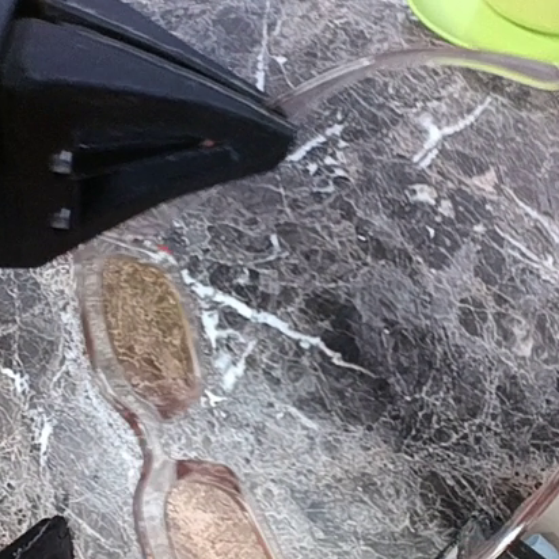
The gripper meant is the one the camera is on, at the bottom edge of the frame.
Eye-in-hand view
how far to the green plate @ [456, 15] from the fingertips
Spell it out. thirteen inches
